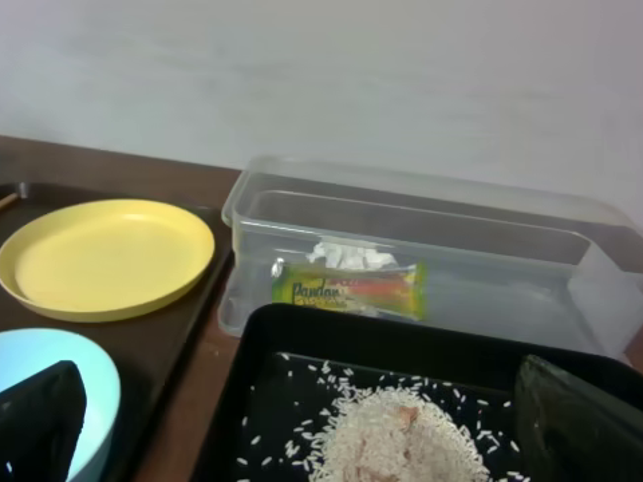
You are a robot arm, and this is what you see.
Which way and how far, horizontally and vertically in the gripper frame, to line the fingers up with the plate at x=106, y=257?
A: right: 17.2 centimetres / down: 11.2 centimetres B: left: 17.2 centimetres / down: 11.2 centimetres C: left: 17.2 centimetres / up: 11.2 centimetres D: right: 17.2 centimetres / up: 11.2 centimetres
B
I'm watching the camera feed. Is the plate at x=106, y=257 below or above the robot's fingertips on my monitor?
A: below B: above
B
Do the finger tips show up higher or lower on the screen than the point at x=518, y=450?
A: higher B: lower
A
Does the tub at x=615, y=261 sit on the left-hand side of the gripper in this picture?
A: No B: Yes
A
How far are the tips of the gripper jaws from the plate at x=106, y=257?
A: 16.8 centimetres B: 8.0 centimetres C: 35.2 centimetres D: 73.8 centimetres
C
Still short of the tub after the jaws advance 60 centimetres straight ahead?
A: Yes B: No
B
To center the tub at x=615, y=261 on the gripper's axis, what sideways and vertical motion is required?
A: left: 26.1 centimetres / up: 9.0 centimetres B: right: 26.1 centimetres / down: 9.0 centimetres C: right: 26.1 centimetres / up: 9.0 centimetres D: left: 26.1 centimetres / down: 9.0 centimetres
B
